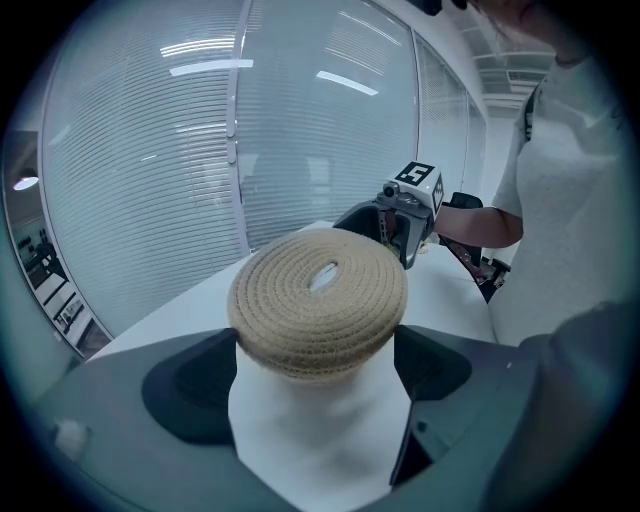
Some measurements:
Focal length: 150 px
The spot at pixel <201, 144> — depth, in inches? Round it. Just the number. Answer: 15
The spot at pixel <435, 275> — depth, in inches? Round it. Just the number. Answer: 13
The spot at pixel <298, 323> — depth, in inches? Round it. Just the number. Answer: 3
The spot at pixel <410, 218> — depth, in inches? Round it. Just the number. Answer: 8
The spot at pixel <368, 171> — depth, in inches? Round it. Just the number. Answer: 28
